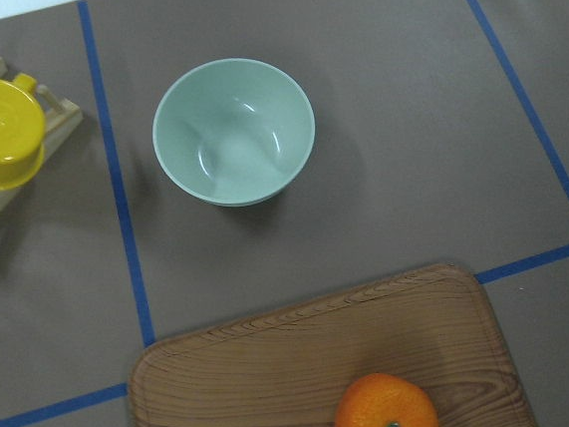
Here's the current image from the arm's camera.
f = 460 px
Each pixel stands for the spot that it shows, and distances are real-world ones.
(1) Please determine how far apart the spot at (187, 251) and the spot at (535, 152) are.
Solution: 33.8 cm.
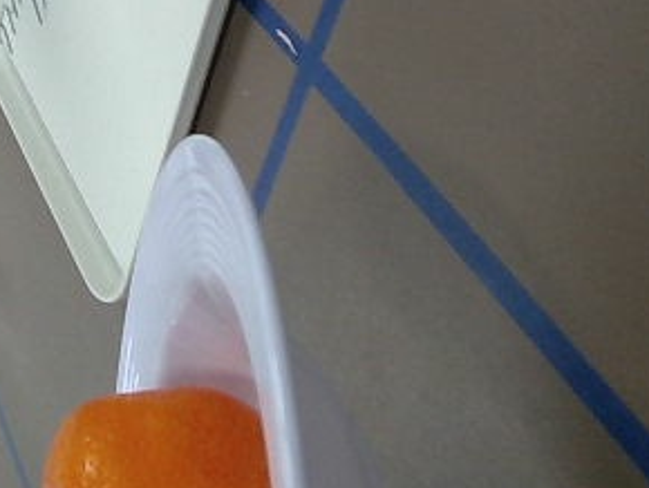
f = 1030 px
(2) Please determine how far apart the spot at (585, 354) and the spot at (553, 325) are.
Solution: 1.2 cm.
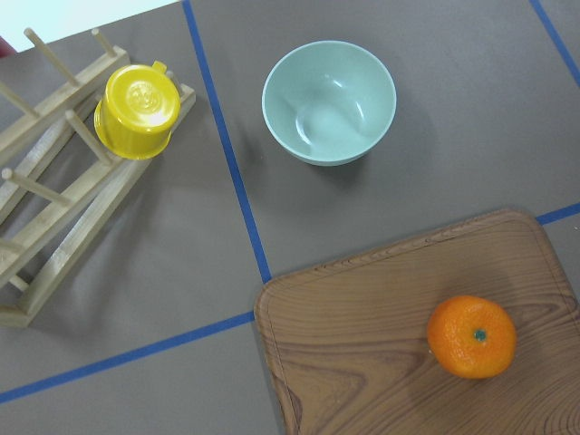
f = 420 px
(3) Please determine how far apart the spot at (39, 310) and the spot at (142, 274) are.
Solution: 11.3 cm.
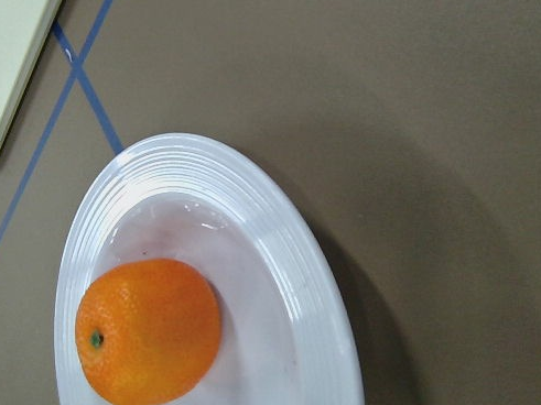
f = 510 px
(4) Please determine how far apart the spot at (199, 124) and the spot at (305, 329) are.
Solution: 14.1 cm.
